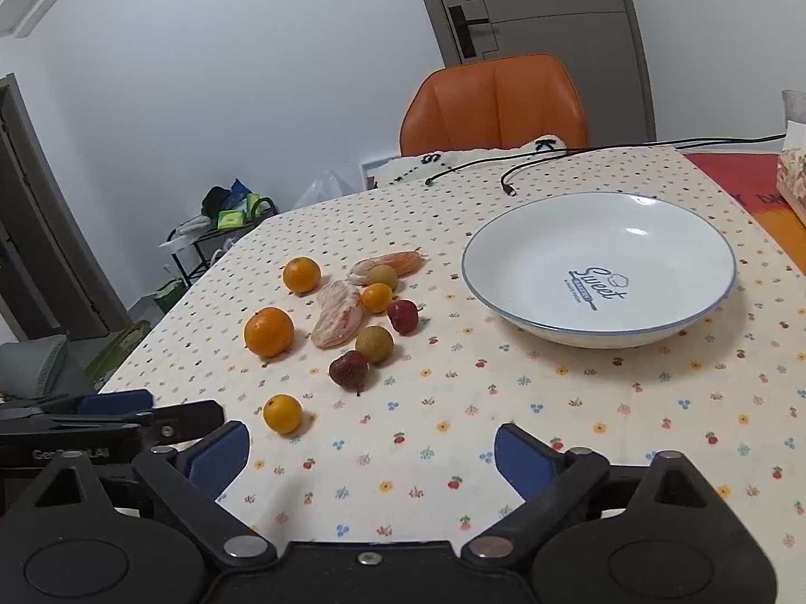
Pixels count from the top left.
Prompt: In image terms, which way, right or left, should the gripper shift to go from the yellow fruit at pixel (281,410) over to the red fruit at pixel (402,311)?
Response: right

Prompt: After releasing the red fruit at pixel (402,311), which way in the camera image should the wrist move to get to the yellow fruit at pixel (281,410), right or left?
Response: left

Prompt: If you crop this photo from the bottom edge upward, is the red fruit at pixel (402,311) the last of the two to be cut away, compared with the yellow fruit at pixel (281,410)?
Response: yes

